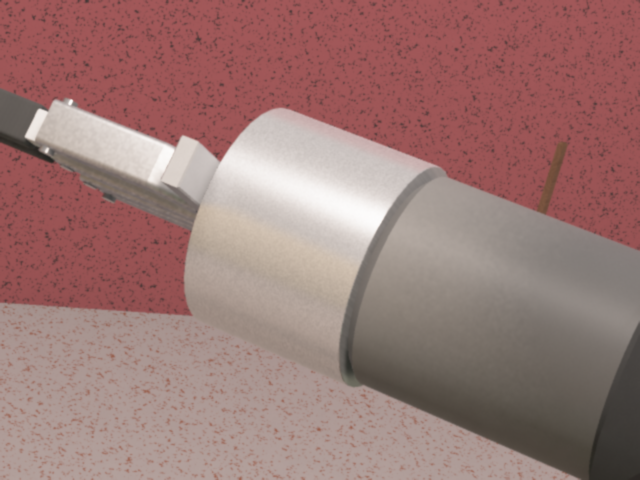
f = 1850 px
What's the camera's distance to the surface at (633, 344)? Approximately 0.46 m.
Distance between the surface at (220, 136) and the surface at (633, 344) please Approximately 2.63 m.
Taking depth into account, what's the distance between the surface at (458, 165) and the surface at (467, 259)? Approximately 2.76 m.
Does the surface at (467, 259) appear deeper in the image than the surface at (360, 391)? No.
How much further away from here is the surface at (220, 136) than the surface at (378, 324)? Approximately 2.59 m.
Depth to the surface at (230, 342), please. Approximately 3.17 m.
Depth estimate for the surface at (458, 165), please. Approximately 3.24 m.
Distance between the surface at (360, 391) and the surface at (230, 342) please Approximately 0.24 m.
